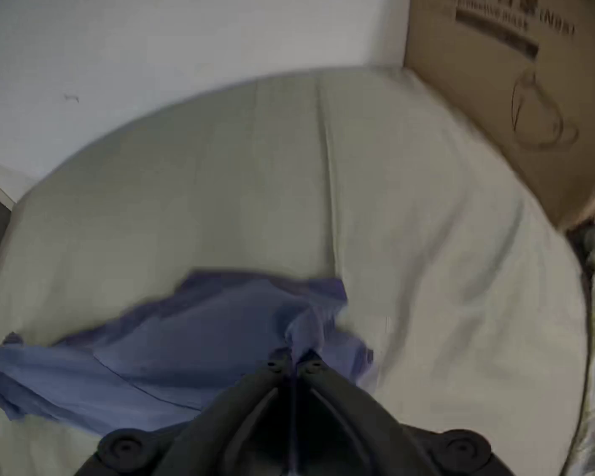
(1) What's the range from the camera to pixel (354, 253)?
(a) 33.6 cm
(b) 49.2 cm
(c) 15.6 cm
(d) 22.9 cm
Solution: (d)
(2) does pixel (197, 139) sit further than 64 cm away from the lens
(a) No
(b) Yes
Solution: (a)
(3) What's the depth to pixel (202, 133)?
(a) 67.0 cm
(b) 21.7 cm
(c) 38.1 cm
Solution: (c)
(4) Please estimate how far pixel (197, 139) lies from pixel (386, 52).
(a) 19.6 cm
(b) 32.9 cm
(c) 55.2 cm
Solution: (c)
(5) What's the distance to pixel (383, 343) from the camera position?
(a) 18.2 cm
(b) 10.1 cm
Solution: (a)
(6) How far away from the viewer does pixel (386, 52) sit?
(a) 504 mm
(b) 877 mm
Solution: (a)
